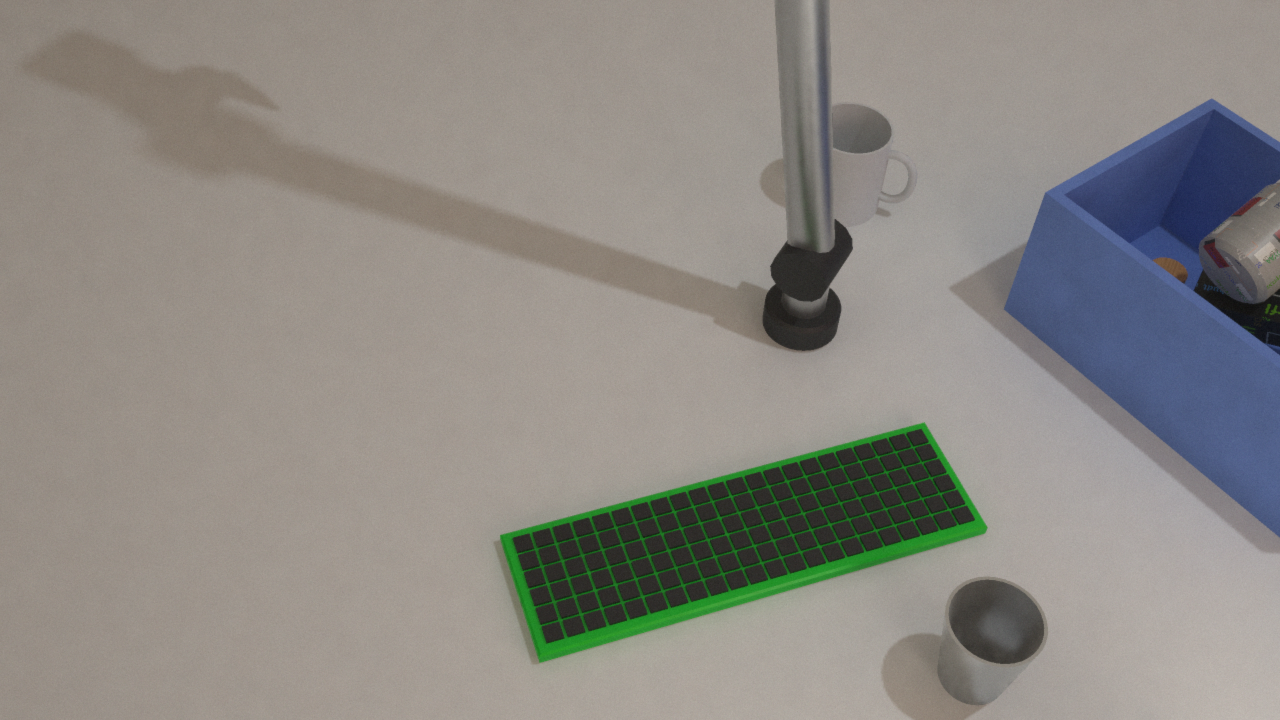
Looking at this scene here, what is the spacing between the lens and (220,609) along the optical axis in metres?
1.17

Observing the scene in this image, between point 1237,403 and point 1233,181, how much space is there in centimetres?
31.4

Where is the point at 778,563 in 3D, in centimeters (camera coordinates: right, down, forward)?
(12.5, 18.4, 119.7)

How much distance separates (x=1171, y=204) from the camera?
4.920 feet

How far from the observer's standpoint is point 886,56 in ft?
5.64

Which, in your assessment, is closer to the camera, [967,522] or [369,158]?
[967,522]

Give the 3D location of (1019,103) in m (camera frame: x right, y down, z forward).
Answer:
(0.476, -0.322, 1.663)

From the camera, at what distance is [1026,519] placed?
1.26m

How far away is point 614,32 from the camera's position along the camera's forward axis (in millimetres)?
1733

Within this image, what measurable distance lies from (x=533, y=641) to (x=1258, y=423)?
2.252 ft

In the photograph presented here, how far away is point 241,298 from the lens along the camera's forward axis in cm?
140.9

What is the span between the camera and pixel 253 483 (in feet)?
4.12

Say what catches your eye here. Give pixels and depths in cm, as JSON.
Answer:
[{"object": "cup", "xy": [990, 635], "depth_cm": 114.8}, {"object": "keyboard", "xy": [735, 539], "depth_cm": 121.2}]

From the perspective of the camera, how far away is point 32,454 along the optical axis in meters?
1.27

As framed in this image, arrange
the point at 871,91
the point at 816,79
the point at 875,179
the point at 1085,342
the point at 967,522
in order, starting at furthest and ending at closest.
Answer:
the point at 871,91
the point at 875,179
the point at 1085,342
the point at 967,522
the point at 816,79

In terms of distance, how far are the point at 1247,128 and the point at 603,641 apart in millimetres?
852

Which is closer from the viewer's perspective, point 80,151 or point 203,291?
point 203,291

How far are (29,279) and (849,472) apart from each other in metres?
0.89
